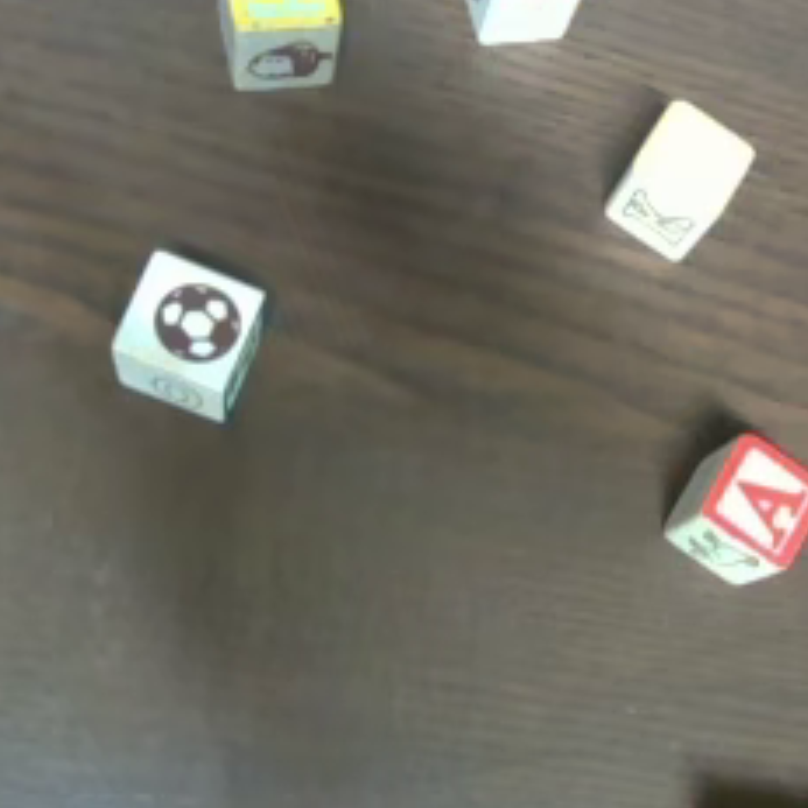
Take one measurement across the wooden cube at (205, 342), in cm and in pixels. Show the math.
True size ≈ 3.2 cm
Opposite edges: (128, 312), (249, 360)
Size in the image = sqrt((249 - 128)^2 + (360 - 312)^2) = 130 px
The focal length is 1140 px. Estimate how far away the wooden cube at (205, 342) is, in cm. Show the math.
Depth = focal length * true size / size in the image = 1140 * 3.2 / 130 = 28.1 cm
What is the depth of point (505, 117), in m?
0.358
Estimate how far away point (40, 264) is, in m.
0.315
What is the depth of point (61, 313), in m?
0.313
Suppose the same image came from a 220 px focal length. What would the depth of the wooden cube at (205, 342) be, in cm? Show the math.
Depth = focal length * true size / size in the image = 220 * 3.2 / 130 = 5.4 cm
